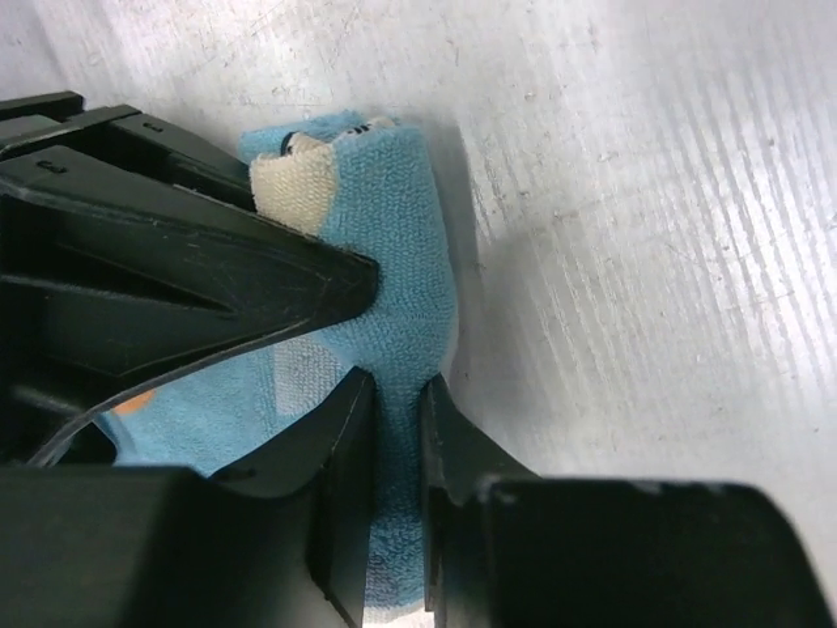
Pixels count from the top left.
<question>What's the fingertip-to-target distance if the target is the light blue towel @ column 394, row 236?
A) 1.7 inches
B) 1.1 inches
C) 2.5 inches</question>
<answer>A) 1.7 inches</answer>
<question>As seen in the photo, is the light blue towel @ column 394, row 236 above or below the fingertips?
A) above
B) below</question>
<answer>A) above</answer>
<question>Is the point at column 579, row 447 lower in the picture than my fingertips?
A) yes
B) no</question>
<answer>A) yes</answer>
